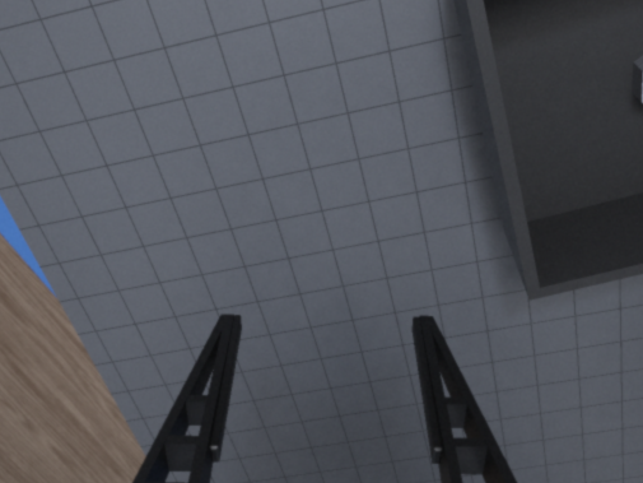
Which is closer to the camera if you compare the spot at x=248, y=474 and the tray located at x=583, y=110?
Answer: Should be the tray located at x=583, y=110.
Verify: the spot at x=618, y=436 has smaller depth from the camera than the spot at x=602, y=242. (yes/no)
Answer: No.
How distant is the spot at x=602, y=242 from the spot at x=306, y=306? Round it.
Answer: 13 centimetres
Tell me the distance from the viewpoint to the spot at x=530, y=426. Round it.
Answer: Maybe 35 centimetres.
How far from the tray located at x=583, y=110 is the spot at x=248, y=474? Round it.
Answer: Looks like 25 centimetres.
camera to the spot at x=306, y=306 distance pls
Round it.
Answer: Approximately 31 centimetres.
